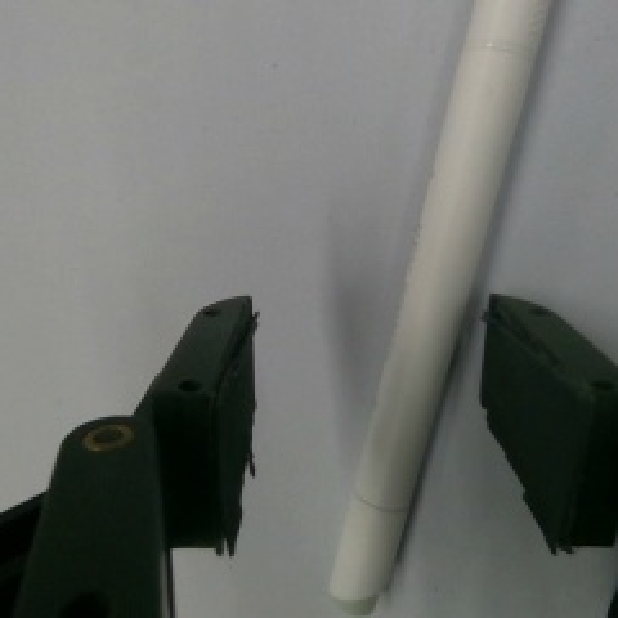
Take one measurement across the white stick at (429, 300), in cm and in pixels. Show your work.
Real size: about 1.2 cm
Edge pixels: (406, 294), (463, 309)
Size in pixels = sqrt((463 - 406)^2 + (309 - 294)^2) = 59 px
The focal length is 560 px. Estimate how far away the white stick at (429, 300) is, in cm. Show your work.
Distance = focal length * real size / size in pixels = 560 * 1.2 / 59 = 11.4 cm
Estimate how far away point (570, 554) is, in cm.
11.3
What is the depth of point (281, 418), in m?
0.141
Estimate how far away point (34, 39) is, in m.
0.165
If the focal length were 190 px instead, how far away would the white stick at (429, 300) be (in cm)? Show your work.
Distance = focal length * real size / size in pixels = 190 * 1.2 / 59 = 3.9 cm
